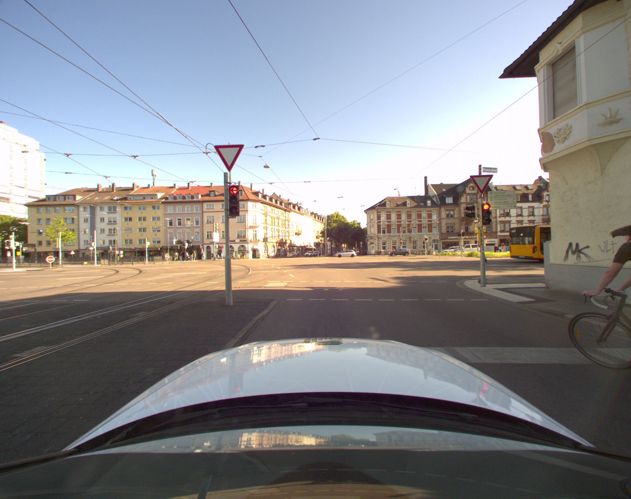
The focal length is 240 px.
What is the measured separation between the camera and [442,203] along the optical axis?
57.2m

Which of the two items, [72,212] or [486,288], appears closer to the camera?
[486,288]

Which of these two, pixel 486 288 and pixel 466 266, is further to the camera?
pixel 466 266

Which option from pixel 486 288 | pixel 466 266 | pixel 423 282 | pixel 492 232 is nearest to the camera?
pixel 486 288

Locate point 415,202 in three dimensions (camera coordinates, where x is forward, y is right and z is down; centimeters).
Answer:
(5905, 2403, -1116)

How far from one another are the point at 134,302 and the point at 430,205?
200ft

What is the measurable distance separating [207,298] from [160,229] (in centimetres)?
6309

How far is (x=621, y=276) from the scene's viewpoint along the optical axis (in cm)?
291

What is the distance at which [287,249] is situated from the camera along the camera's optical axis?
75.1 metres

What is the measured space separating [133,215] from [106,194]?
1146 cm

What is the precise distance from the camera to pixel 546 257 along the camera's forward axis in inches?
304

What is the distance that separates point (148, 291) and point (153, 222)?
6117 centimetres

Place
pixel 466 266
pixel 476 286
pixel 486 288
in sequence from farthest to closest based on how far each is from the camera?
pixel 466 266 > pixel 476 286 > pixel 486 288

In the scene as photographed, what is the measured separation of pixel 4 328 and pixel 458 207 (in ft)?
219

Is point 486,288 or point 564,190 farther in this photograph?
point 486,288

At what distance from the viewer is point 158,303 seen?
651cm

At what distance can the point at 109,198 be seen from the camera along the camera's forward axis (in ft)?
197

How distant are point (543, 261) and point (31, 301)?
16434mm

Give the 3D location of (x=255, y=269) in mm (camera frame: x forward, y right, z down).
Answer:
(18240, -4951, 1620)

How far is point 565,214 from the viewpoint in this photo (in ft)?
23.3

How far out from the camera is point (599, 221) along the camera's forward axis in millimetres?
6215

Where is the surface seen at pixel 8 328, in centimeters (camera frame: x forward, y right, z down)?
(460, -608, 154)

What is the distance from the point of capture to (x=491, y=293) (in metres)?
7.80
